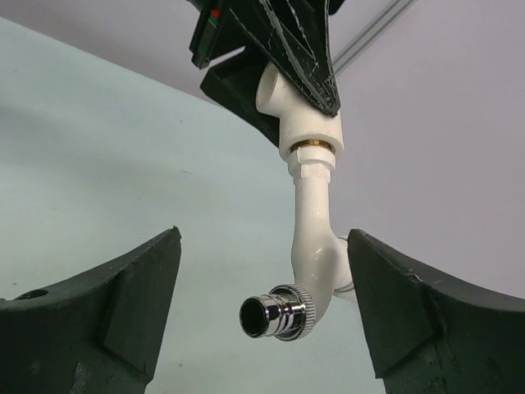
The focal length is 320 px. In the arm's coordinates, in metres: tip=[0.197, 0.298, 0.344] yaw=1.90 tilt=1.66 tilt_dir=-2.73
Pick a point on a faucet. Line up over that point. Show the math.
Faucet: at (285, 313)
Spot straight below the gripper: (61, 392)
Offset right in the picture ≈ 0.012 m
Offset up in the picture ≈ -0.035 m (measured in the arm's xy plane; from this camera angle, the point appears above the landing spot)
Picture right, in the arm's axes = (cos(yaw), sin(yaw)) = (cos(1.90), sin(1.90)) = (-0.323, 0.946)
Picture up, in the arm's axes = (-sin(yaw), cos(yaw)) = (-0.946, -0.323)
Move = offset right × picture right + offset up × picture up = 0.012 × (-0.323, 0.946) + (-0.035) × (-0.946, -0.323) = (0.029, 0.023) m
New position = tip + move = (0.197, 0.298) + (0.029, 0.023) = (0.226, 0.321) m
Distance to move = √(0.029² + 0.023²) = 0.037 m
Lined up before moving (within 0.02 m)? 0.037 ≥ 0.02, so no
